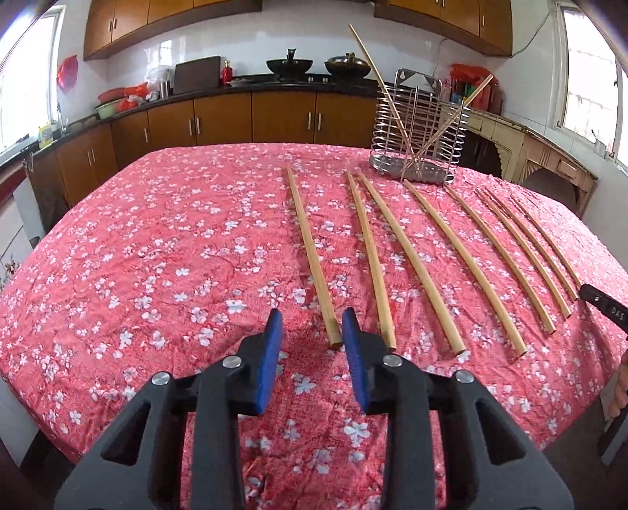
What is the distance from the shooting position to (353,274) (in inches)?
6.43

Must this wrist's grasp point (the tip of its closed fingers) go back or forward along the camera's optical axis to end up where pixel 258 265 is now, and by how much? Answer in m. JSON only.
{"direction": "forward", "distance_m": 0.033}

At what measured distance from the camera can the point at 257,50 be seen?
1.33 meters

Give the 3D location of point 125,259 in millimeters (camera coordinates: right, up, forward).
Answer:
(-157, -3, 157)

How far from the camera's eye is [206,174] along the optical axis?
0.977ft

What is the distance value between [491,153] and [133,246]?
1776 mm

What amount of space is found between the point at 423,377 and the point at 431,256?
0.14m

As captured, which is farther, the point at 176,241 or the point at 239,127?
the point at 239,127

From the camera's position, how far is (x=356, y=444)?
7.9cm

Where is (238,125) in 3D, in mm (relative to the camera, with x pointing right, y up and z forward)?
(-449, 775, 1254)

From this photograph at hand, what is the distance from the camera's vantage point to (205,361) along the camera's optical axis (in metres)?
0.11

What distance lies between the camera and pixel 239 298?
0.14m

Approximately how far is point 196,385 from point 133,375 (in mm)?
63

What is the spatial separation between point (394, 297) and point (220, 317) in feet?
0.35

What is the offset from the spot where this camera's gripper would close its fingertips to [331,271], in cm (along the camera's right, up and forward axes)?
(1.3, 2.4, 3.4)

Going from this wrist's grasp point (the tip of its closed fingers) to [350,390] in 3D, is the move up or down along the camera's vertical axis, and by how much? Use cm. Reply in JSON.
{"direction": "down", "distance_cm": 2.9}

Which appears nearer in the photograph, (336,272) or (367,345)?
(367,345)

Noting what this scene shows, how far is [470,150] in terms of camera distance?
50.82 inches

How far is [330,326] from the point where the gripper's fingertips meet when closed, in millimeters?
11

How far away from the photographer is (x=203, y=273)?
153 mm

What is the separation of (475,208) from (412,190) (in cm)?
9.7

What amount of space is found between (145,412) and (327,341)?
94 millimetres

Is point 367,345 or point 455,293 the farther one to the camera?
point 455,293

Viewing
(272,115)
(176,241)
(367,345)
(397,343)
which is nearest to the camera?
(367,345)

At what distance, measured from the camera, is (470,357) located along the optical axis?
4.41 inches

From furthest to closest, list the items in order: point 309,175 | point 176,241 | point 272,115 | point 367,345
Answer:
1. point 272,115
2. point 309,175
3. point 176,241
4. point 367,345

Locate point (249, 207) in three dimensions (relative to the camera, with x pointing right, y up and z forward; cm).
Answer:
(-6.2, 4.6, 22.5)
